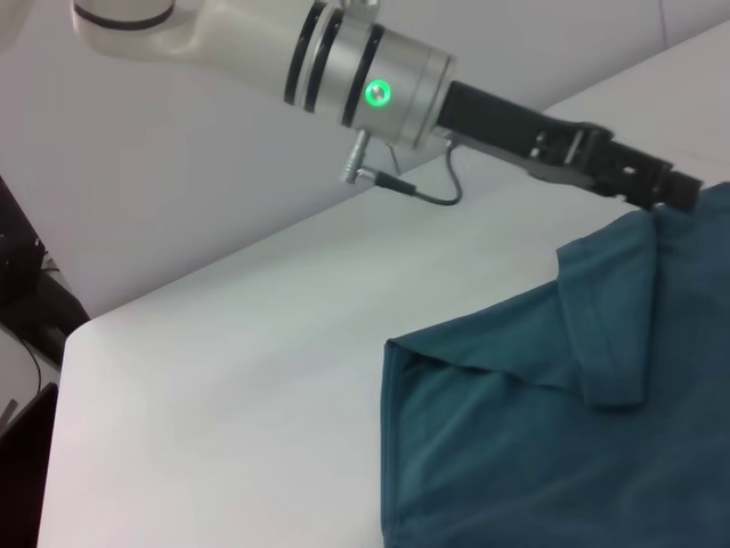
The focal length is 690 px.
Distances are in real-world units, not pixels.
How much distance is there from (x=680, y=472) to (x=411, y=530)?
130mm

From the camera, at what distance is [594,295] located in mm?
459

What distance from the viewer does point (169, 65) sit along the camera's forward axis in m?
0.693

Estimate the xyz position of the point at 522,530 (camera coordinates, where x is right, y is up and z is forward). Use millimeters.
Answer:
(70, -118, 324)

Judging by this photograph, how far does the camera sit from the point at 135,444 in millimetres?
514

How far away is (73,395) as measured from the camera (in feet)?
2.024

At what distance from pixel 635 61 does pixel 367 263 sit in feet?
1.654

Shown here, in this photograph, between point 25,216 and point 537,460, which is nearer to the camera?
point 537,460

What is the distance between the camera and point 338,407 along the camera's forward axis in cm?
46.8

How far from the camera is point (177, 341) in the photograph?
640 millimetres

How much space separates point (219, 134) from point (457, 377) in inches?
16.95

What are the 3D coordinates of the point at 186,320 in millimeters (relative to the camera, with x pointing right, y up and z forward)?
(-181, -42, 676)

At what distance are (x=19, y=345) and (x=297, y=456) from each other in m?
1.405

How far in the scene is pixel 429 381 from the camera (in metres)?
0.445

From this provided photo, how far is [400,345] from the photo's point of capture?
46.7 cm

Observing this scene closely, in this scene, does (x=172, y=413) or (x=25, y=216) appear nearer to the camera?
(x=172, y=413)

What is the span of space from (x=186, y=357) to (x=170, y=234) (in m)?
0.209

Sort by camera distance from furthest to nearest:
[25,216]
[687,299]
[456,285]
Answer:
[25,216], [456,285], [687,299]

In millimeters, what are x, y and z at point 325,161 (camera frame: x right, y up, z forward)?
(-54, 133, 798)

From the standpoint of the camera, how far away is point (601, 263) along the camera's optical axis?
1.599ft

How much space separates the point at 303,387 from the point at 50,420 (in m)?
0.289

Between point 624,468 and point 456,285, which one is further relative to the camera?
point 456,285

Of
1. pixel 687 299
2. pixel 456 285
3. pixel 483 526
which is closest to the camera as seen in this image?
pixel 483 526
